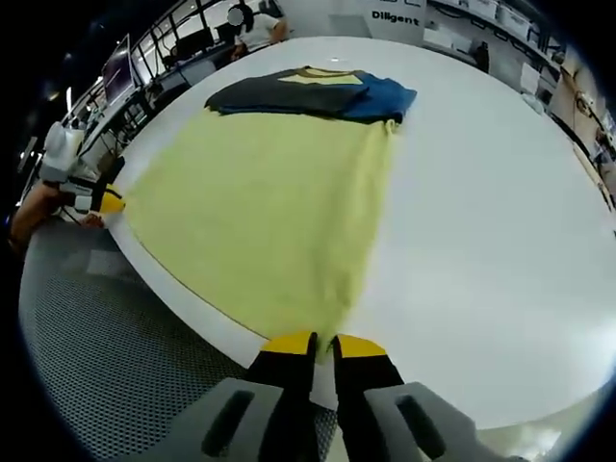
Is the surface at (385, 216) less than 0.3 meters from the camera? yes
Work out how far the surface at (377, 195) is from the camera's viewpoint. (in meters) ~0.158 meters
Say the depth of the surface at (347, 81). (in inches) ~10.3 inches
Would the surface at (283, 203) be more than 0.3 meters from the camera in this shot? no
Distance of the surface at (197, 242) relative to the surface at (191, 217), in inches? ~1.3 inches
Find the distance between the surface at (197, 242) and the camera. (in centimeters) ~15.8 centimeters
